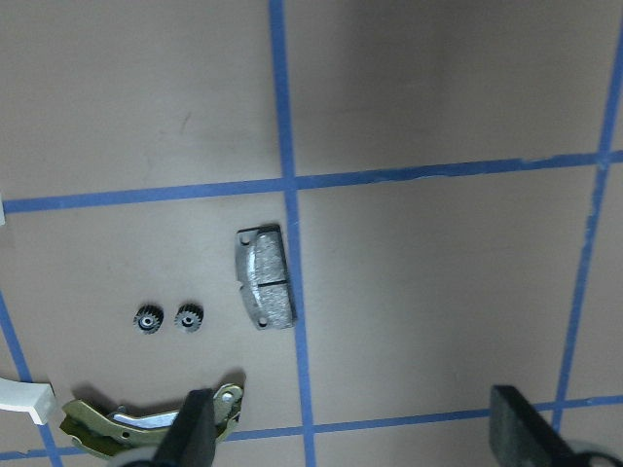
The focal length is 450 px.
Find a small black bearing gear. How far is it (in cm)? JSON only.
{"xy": [148, 320], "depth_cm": 37.4}
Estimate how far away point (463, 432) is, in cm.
44.2
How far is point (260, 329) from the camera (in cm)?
38.5
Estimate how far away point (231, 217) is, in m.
0.352
